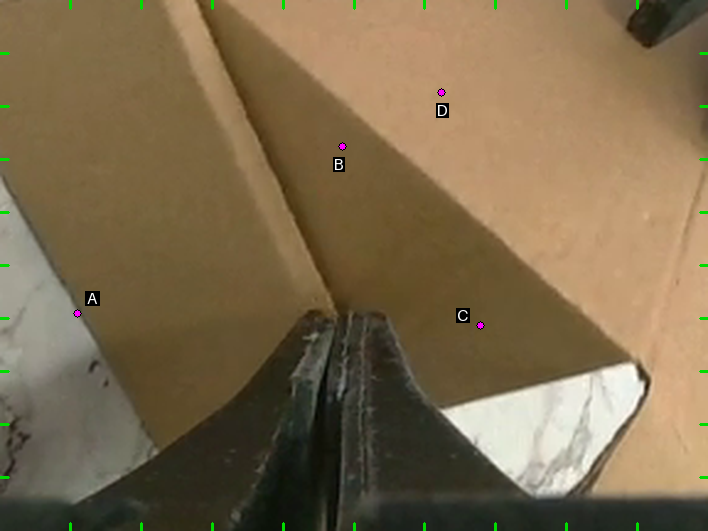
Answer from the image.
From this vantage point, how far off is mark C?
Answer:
14.6 cm
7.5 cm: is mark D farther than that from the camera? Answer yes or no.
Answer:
yes
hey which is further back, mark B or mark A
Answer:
mark A
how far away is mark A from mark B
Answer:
6.9 cm
